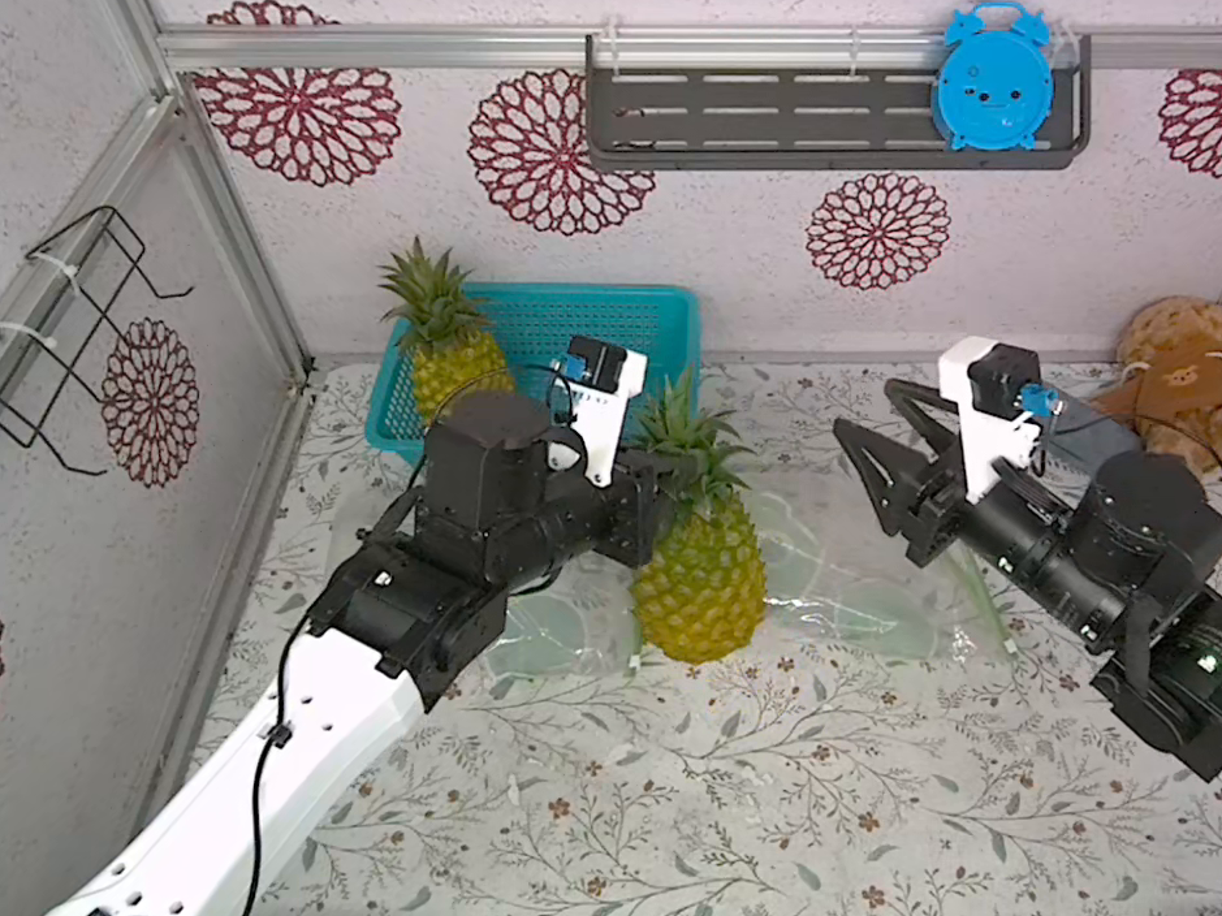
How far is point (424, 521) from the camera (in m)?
0.547
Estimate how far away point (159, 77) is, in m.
0.951
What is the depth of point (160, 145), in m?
0.920
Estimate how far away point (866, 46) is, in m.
0.937
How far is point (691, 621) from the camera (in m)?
0.762
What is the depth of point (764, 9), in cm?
94.1
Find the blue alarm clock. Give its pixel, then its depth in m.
(996, 82), 0.902 m
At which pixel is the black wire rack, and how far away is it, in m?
(17, 368), 0.734 m
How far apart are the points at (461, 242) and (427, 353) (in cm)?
17.7
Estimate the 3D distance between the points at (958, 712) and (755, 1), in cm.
71.3
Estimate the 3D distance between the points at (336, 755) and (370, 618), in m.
0.070
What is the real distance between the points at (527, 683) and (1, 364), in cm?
51.2
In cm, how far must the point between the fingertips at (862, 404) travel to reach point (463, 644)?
29.3
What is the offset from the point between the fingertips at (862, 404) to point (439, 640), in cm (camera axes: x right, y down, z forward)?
-24.2, 13.1, -12.9
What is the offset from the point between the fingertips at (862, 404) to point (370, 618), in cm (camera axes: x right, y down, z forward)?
-27.7, 11.8, -13.4
